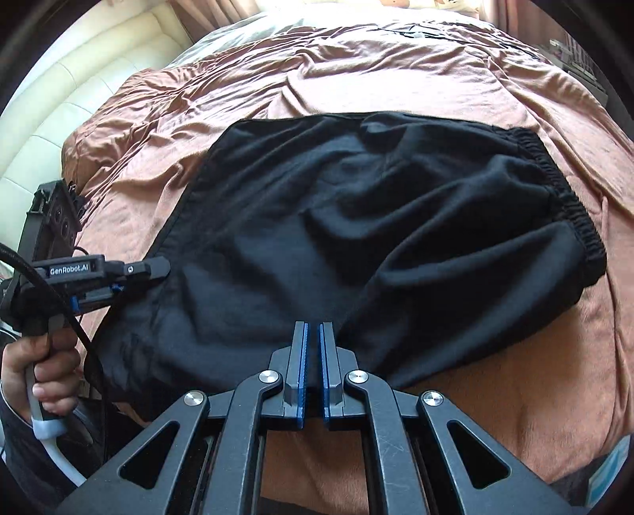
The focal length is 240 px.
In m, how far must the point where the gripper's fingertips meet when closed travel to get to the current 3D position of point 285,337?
0.017

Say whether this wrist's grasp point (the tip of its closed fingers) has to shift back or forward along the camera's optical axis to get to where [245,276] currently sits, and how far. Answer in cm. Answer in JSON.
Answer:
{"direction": "forward", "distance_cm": 3.0}

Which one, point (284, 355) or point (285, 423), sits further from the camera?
point (284, 355)

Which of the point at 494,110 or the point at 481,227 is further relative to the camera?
the point at 494,110

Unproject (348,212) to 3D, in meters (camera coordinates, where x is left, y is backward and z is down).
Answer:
(-0.021, -0.151, -0.036)

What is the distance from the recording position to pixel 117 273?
154 mm

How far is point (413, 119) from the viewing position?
5.87 inches

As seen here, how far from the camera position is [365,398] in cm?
6.9

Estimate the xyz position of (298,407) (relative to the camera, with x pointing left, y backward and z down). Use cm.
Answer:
(0.5, -6.8, 4.2)

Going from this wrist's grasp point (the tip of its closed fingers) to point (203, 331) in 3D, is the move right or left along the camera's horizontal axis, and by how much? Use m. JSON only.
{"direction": "left", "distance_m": 0.074}

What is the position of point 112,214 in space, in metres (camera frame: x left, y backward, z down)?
(0.316, -0.290, -0.088)

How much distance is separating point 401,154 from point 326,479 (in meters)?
0.195

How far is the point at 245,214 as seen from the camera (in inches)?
7.14

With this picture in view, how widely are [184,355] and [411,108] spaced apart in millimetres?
332

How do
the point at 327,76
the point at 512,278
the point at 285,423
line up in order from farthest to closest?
the point at 327,76 → the point at 512,278 → the point at 285,423

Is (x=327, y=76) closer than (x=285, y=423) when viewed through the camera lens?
No

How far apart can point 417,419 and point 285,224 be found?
141 millimetres

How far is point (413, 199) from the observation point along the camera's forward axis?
0.132m

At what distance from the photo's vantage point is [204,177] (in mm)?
217

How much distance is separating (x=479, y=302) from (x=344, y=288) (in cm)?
7.2

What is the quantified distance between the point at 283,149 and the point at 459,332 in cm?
19.1

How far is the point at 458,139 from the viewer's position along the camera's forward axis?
0.121 metres

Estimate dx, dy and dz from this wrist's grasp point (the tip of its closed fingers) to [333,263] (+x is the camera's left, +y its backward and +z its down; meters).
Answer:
(-0.010, -0.015, -0.040)

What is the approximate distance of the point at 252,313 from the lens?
0.146m

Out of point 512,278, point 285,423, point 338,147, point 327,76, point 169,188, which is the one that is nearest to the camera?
point 285,423

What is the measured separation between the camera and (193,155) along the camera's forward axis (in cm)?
25.7

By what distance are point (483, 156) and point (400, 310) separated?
10.6 centimetres
